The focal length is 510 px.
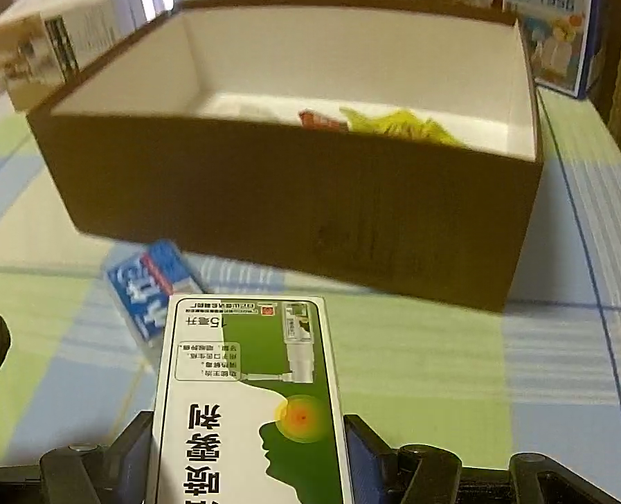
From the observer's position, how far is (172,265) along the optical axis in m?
0.329

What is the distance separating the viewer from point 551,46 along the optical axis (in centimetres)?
50.1

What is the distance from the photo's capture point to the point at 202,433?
11.9 centimetres

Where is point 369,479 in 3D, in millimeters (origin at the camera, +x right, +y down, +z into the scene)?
(14, 48, 103)

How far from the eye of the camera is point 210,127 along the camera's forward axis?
0.288m

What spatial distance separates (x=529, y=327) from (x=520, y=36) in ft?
0.795

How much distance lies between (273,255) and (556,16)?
411 millimetres

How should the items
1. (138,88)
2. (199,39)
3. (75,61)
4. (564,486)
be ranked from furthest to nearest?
(75,61), (199,39), (138,88), (564,486)

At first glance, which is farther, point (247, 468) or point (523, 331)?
point (523, 331)

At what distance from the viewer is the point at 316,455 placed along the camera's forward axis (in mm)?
116

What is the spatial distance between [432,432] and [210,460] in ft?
0.598

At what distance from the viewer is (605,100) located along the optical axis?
59.6 centimetres

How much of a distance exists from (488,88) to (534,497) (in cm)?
45.3

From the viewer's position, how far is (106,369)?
1.011ft

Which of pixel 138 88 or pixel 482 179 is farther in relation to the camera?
pixel 138 88

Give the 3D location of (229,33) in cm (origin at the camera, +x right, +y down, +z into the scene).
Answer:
(-7.8, -22.9, 50.1)

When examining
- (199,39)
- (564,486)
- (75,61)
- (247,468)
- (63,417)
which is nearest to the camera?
(564,486)

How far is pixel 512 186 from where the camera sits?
25.2 cm

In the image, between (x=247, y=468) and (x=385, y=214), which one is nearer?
(x=247, y=468)

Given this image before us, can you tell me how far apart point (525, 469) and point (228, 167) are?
0.258 m

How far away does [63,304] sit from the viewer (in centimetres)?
35.2

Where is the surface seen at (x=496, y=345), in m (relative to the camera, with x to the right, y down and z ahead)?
(0.116, 0.055, 0.303)

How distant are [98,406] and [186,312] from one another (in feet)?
0.615
